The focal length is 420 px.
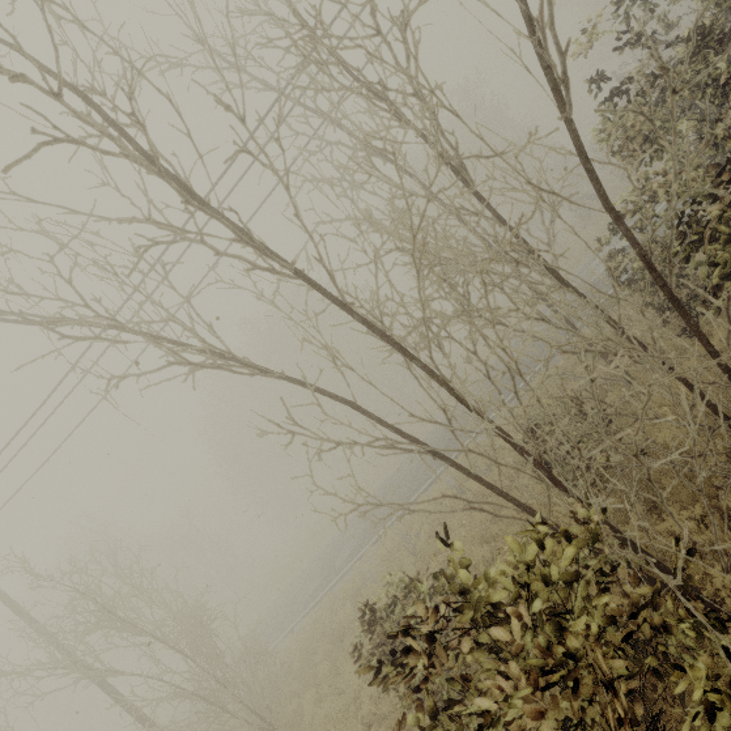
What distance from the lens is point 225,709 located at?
13645 mm

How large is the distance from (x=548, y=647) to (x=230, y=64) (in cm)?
1206

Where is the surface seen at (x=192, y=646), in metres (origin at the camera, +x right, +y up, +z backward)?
(-5.40, -8.84, -13.87)

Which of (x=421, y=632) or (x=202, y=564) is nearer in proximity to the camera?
(x=421, y=632)

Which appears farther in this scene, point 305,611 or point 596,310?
point 305,611

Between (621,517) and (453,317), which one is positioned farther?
(621,517)

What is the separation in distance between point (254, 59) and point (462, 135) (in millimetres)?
30487

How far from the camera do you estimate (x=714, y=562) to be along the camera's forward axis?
4986 mm

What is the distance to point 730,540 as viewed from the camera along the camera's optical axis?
5.40 m

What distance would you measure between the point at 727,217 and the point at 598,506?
3963 millimetres

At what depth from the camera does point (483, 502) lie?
19.5 feet

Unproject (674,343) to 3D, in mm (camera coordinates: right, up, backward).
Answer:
(6948, 507, -9054)

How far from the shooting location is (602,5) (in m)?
33.9

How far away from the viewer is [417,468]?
2043 cm

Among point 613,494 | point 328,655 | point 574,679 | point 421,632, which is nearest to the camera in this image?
point 574,679

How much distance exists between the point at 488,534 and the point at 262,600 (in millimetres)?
27339

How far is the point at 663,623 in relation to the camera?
128 inches

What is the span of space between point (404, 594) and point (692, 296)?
8.01 metres

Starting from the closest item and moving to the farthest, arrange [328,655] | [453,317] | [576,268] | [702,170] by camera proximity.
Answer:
[453,317] < [702,170] < [328,655] < [576,268]

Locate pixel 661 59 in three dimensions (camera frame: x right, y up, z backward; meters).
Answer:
(2.40, 2.48, -3.18)

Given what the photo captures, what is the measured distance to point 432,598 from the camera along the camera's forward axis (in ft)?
26.0

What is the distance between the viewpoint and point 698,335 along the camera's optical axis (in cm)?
454
